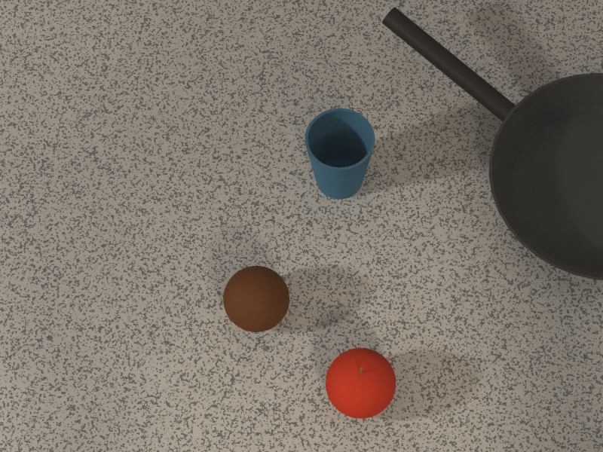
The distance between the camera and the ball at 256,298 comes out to 5.3 ft.
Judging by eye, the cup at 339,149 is 5.7 ft from the camera.
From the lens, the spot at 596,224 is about 5.7 ft away.
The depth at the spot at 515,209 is 5.7 ft.
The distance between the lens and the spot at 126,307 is 5.6 ft.
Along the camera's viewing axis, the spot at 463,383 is 5.4 ft out.
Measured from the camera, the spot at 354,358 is 5.3 ft away.
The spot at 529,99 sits 5.7 ft from the camera.
